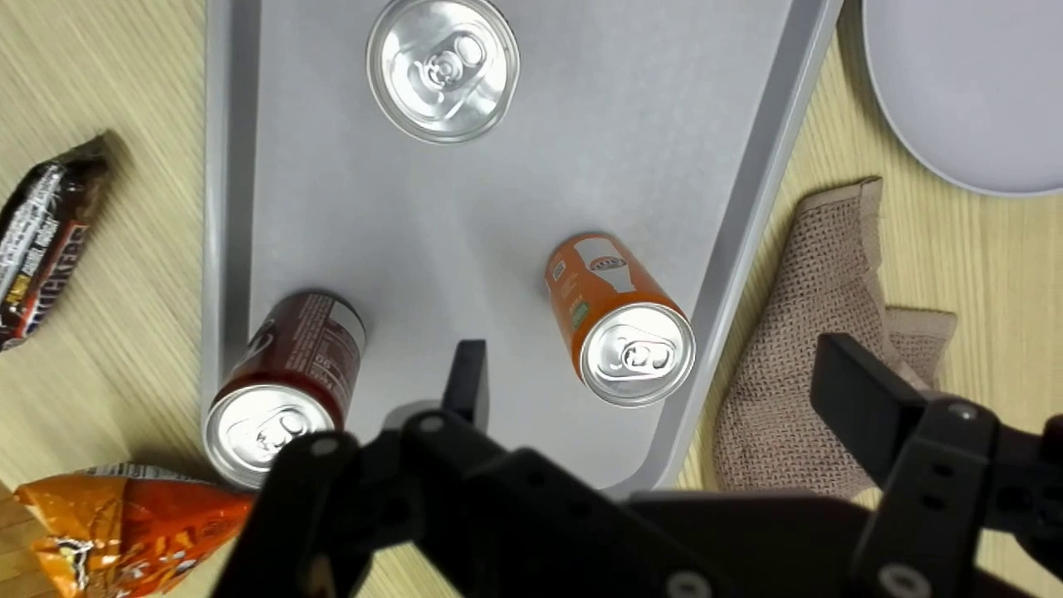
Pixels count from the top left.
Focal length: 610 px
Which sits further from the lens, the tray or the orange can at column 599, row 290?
tray
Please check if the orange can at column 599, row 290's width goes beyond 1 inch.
Yes.
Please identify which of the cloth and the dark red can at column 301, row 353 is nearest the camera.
dark red can
